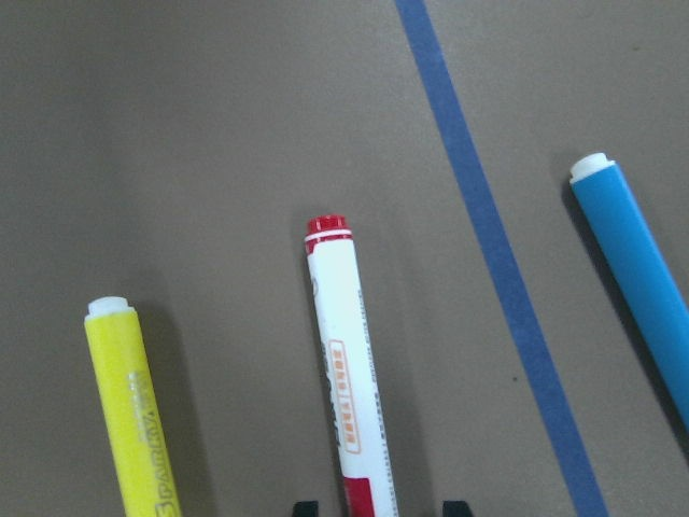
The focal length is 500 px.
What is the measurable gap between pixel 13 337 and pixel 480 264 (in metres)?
0.159

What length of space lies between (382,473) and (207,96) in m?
0.139

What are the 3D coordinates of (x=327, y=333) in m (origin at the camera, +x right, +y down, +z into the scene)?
(-0.005, 0.023, 0.155)

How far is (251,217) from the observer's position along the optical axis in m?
0.173

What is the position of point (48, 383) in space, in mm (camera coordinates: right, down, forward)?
(-98, 41, 165)

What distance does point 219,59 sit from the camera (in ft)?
0.589

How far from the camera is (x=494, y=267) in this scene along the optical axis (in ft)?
0.561

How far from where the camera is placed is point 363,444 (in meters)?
0.150

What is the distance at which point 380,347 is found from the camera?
16.8 centimetres

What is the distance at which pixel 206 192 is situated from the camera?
17.3 centimetres

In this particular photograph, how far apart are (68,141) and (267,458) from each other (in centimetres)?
12.9

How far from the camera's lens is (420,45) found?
0.181 m

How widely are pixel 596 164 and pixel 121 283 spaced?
16.3cm

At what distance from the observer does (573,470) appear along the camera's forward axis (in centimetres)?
16.3

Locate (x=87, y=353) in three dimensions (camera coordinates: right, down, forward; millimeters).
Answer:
(-86, 31, 166)

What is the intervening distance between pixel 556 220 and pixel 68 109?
0.176 metres

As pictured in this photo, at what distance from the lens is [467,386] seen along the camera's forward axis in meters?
0.166

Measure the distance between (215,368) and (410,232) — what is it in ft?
0.263
